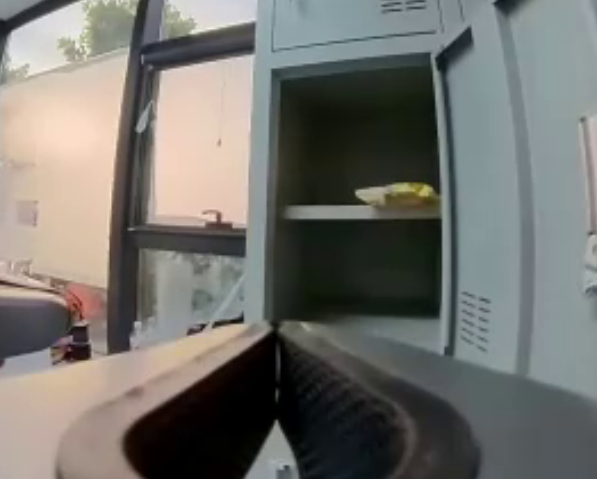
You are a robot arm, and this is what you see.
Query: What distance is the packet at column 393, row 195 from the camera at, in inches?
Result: 18.1 inches.
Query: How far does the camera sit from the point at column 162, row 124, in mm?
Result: Looks like 1376 millimetres.
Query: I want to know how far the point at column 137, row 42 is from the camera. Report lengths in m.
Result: I'd say 1.320 metres.
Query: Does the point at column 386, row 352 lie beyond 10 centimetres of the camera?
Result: No.
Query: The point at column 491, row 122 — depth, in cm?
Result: Looks like 30.9 centimetres.
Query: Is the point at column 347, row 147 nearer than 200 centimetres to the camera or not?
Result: Yes.
